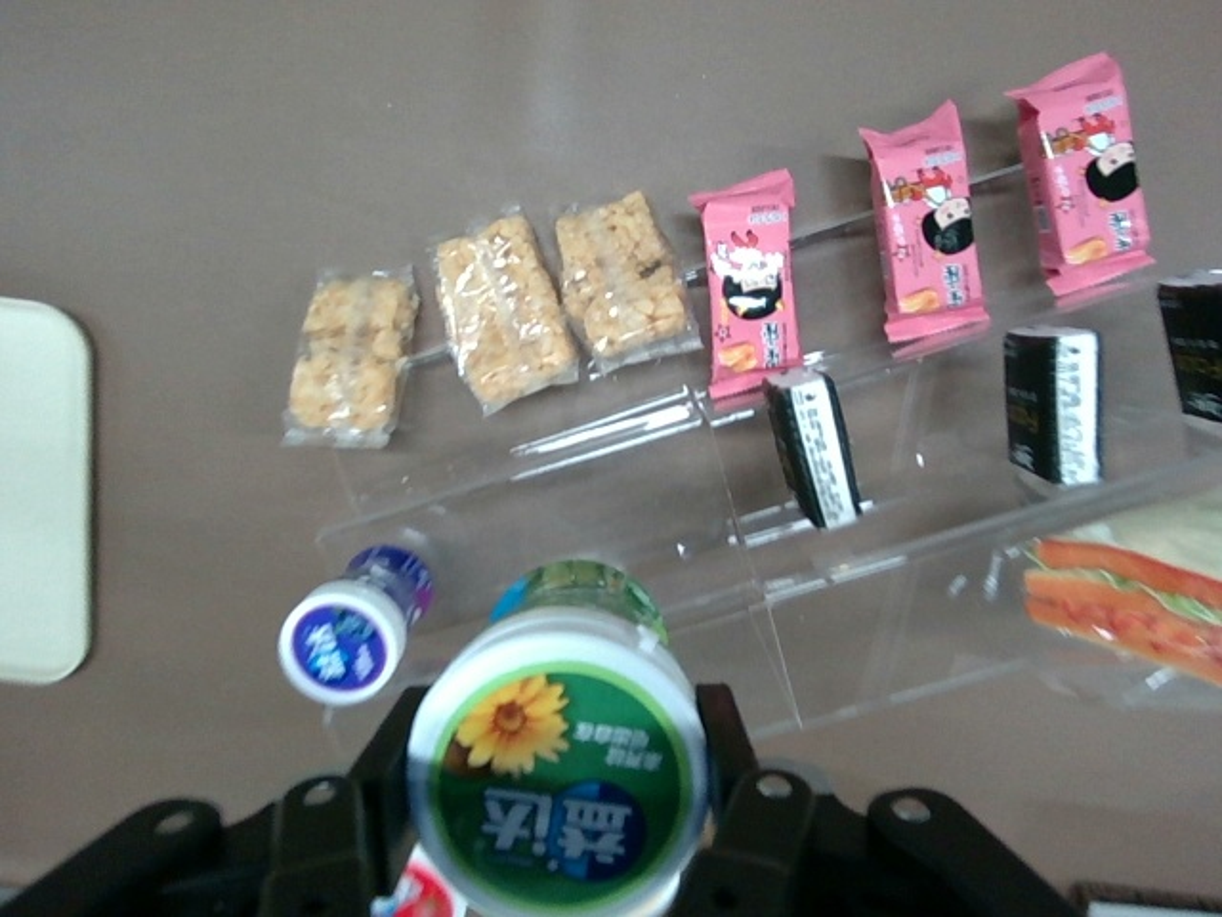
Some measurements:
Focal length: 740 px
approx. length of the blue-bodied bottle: 0.096m
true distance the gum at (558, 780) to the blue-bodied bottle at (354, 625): 0.241m
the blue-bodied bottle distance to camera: 0.340m
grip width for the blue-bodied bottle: 0.053m
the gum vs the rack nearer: The gum
